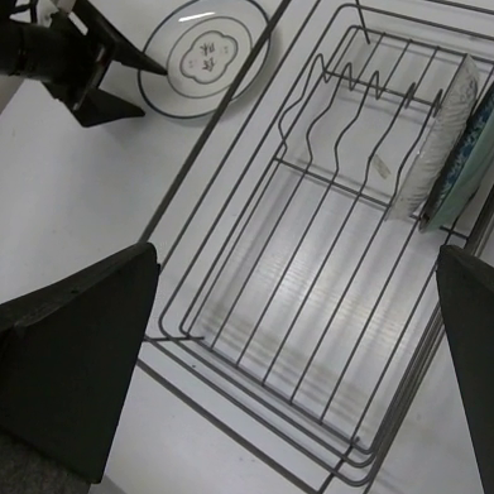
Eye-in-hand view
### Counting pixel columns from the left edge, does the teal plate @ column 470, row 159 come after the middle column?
Yes.

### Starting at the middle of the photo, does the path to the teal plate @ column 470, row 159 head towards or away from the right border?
Towards.

